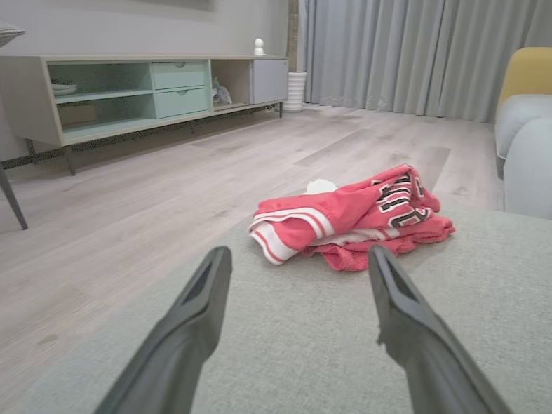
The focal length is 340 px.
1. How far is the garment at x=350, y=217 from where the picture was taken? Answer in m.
0.30 meters.
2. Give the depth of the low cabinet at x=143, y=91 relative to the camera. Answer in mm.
1909 millimeters.
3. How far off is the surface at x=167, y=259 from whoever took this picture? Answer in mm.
1024 millimeters.
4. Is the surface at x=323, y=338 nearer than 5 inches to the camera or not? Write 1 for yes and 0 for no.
0
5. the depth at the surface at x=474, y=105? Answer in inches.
128 inches.
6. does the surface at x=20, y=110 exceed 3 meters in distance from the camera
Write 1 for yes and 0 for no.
0
